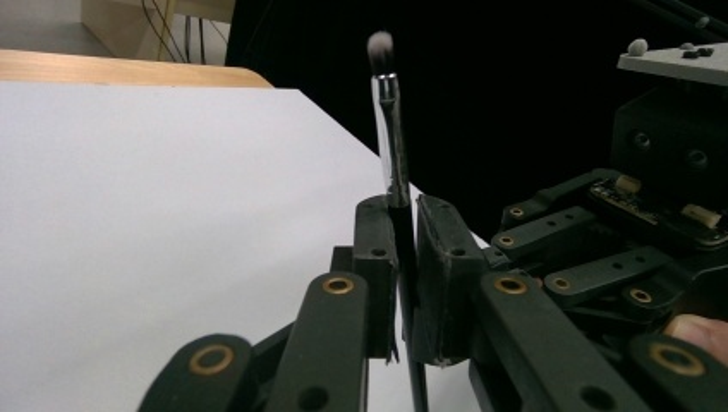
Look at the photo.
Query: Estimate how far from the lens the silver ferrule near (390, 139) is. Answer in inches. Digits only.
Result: 3.6
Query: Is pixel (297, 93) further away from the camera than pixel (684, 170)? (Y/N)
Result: Y
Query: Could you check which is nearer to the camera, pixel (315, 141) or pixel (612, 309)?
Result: pixel (612, 309)
